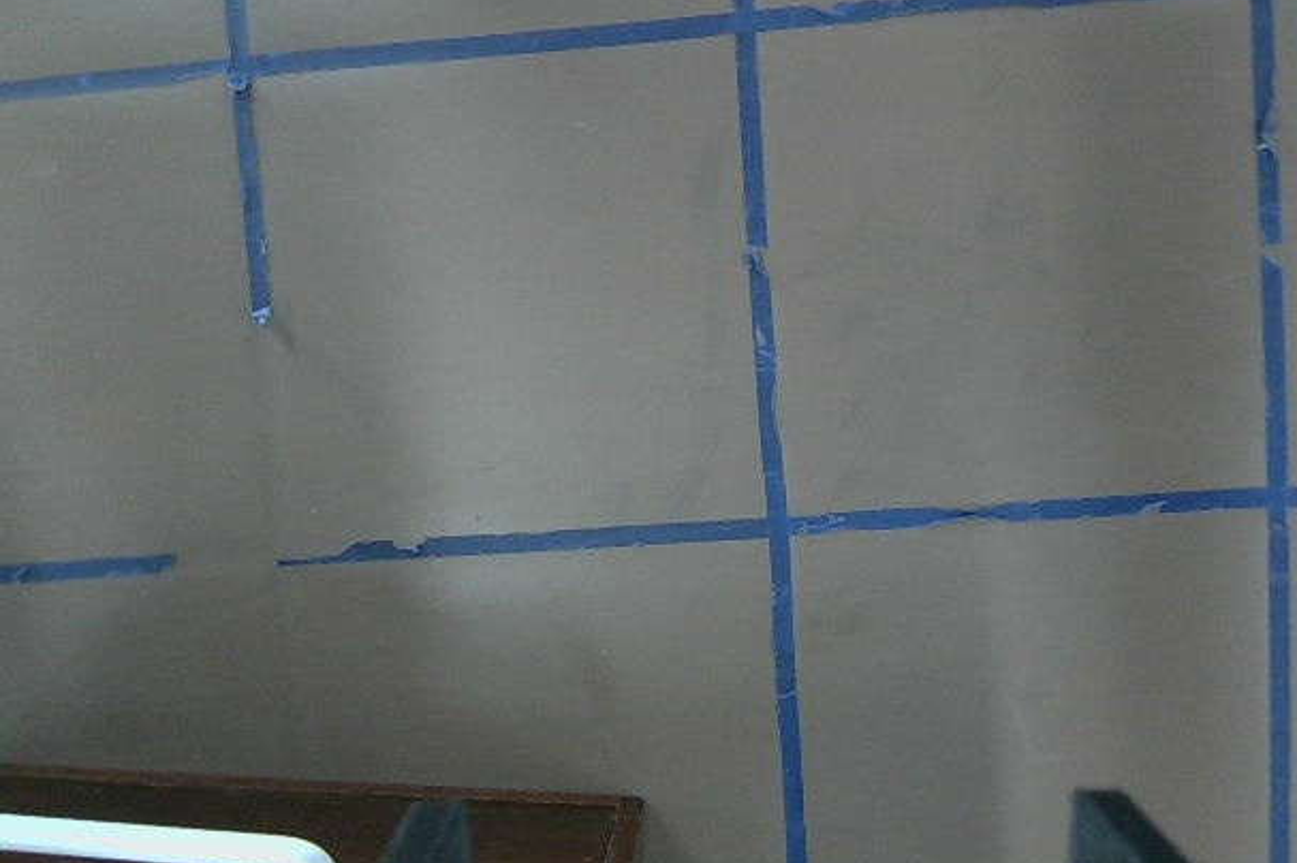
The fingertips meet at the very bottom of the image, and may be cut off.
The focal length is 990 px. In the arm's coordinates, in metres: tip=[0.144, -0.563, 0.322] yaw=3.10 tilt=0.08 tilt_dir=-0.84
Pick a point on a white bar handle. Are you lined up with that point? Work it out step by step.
White bar handle: at (54, 836)
Where the gripper would land: (754, 557)
Gap right in the image ≈ -0.245 m
Gap up in the image ≈ -0.074 m
Image right, in the arm's axes = (cos(yaw), sin(yaw)) = (cos(3.10), sin(3.10)) = (-0.999, 0.042)
Image up, in the arm's axes = (-sin(yaw), cos(yaw)) = (-0.042, -0.999)
Move = gap right · image right + gap up · image up = -0.245 · (-0.999, 0.042) + (-0.074) · (-0.042, -0.999) = (0.248, 0.064) m
Target = tip + move = (0.144, -0.563) + (0.248, 0.064) = (0.392, -0.499) m
Length of the move = √(0.248² + 0.064²) = 0.256 m
Lined up (within 0.02 m)? 0.256 ≥ 0.02, so no
